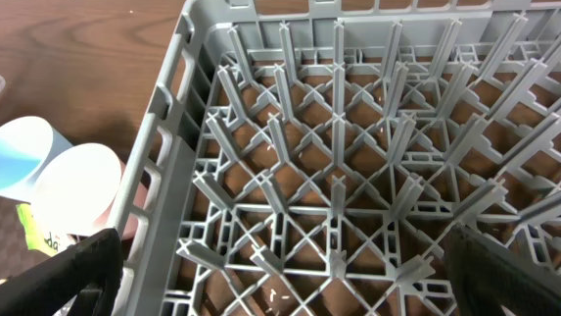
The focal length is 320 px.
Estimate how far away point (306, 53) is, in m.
0.394
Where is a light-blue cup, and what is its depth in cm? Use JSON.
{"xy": [16, 152], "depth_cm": 31.1}
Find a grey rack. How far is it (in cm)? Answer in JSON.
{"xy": [350, 46], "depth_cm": 38.0}
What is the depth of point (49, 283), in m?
0.066
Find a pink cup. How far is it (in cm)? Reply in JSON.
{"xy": [76, 184], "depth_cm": 26.3}
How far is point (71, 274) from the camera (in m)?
0.072
